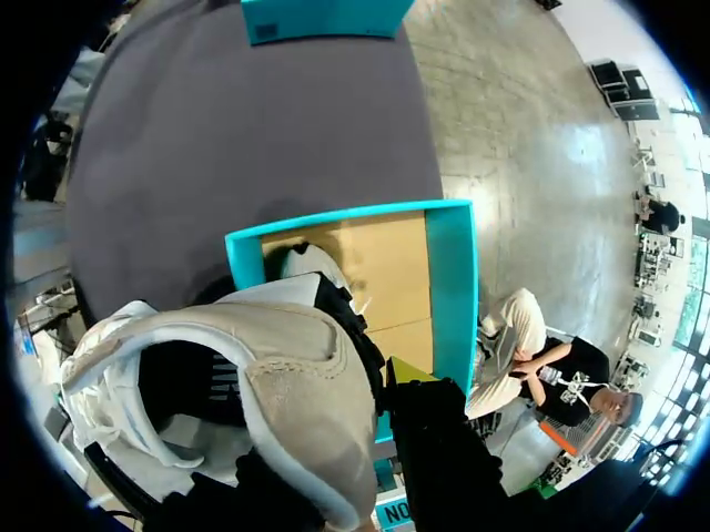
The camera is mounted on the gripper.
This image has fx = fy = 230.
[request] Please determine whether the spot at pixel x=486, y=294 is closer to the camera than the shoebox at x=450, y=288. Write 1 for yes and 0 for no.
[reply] 0
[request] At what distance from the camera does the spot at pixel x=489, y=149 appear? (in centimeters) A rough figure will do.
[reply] Estimated at 127 centimeters.
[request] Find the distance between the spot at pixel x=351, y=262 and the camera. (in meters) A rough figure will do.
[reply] I'd say 0.39 meters.
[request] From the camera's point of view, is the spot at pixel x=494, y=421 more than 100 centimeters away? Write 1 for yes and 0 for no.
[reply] 1
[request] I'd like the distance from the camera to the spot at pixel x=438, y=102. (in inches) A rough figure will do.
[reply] 44 inches or so.
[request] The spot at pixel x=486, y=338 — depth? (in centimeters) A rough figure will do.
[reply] That's 132 centimeters.
